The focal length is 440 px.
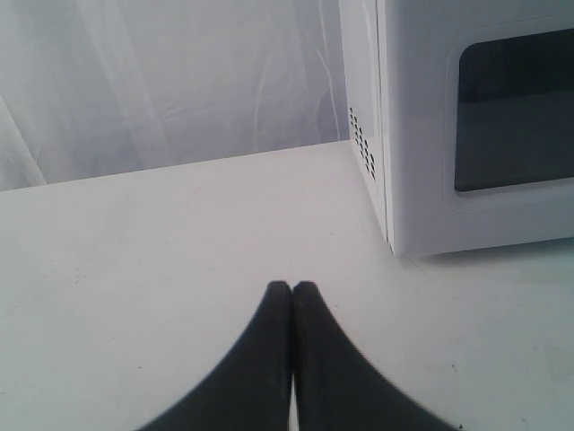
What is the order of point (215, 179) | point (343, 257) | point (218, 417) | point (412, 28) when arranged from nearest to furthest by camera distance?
point (218, 417), point (412, 28), point (343, 257), point (215, 179)

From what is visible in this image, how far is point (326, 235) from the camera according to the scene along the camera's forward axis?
0.428 metres

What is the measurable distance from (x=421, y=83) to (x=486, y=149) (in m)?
0.097

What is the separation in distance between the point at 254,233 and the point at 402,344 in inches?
7.26

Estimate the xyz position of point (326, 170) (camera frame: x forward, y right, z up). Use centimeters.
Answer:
(53.3, 5.0, 3.1)

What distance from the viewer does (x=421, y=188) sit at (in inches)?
12.34

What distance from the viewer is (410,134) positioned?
283 mm

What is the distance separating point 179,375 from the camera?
0.343 metres

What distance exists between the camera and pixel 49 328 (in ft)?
1.343

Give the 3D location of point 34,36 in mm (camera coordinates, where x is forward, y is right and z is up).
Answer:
(576, -324, 205)

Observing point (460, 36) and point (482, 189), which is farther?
point (482, 189)

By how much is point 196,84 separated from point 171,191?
0.528ft

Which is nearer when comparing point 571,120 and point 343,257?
point 571,120

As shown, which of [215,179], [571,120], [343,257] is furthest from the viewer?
[215,179]

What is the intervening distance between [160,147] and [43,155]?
18.8 centimetres

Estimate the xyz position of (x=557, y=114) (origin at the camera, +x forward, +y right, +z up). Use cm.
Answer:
(30.7, 18.7, 5.6)

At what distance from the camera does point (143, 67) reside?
598 millimetres

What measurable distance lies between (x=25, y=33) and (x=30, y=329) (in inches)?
14.97

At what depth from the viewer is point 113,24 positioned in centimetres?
56.3

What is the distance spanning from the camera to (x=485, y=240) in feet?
1.144

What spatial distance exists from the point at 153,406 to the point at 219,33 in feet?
1.419

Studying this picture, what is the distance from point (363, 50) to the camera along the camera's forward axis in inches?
12.35
